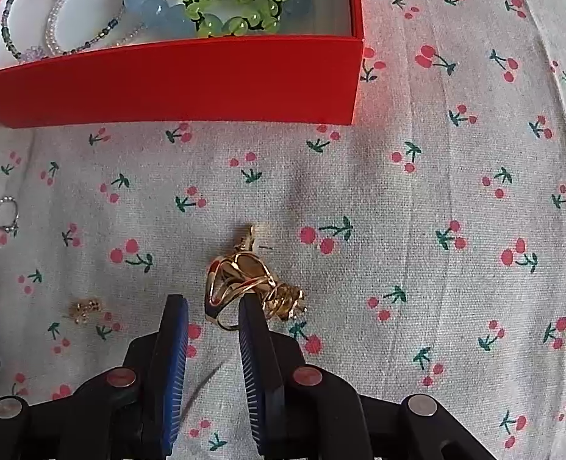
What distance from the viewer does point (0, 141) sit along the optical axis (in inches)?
6.12

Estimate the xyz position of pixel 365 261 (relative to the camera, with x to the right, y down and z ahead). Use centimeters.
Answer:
(2.9, 1.1, 13.1)

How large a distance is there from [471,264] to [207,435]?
116 millimetres

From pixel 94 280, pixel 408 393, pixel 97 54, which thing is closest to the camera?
pixel 97 54

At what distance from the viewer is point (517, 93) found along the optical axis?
0.13m

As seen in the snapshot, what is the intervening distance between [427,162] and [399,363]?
2.89 inches

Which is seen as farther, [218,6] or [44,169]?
[44,169]

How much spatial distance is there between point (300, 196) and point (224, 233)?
31 mm

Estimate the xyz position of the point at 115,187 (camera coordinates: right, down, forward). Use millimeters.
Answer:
(-69, -17, 145)

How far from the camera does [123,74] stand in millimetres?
108

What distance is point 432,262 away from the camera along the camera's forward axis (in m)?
0.13

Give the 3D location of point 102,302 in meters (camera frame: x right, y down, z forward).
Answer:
(-0.073, 0.031, 0.141)

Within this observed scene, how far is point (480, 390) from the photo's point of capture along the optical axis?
4.73 inches

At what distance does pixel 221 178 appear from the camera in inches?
5.55

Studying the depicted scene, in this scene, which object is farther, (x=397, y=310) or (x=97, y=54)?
(x=397, y=310)

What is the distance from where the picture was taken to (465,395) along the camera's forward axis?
0.12 metres

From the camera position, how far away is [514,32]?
136 mm

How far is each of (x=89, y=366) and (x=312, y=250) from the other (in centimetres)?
10.4

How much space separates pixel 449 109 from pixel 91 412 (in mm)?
153

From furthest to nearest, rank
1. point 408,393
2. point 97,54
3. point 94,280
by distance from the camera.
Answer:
point 94,280, point 408,393, point 97,54

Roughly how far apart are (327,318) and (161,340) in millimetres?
62

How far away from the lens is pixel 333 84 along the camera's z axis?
0.361 feet

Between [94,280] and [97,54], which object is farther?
[94,280]
